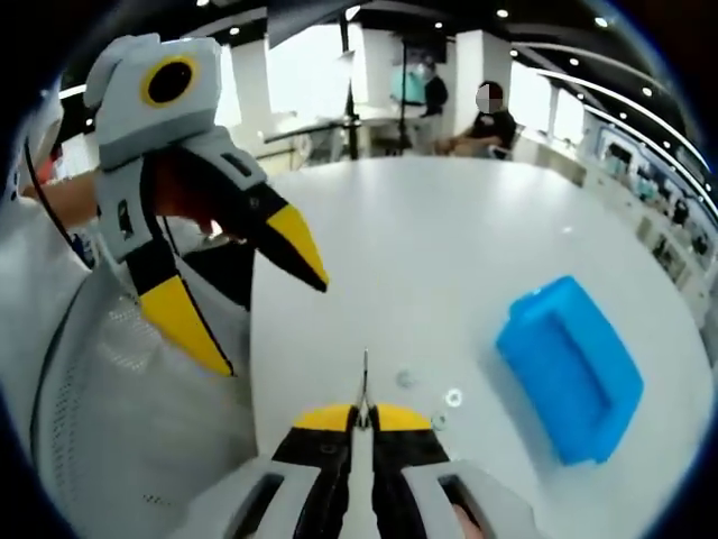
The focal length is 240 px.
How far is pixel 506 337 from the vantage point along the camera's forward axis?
185 mm

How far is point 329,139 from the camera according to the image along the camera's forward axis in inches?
69.57

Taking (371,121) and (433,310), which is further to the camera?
(371,121)

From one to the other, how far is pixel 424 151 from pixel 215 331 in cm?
230.6

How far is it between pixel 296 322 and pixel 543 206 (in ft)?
1.954

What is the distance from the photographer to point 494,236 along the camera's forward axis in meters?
0.331

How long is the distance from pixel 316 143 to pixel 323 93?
139.6cm

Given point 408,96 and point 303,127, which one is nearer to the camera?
point 303,127

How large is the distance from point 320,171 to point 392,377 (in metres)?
0.540

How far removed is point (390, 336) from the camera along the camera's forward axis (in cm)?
21.9

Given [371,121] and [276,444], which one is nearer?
[276,444]

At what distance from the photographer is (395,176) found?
0.502 meters

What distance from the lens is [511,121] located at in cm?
133.5

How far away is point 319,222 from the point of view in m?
0.365

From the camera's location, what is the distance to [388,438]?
0.235 ft

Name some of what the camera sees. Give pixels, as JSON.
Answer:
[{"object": "tweezers", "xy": [365, 382]}]

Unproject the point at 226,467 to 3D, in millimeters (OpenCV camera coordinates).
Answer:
(-112, 149, 129)

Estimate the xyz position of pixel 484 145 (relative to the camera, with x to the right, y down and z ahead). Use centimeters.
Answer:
(99.6, -116.0, 150.7)
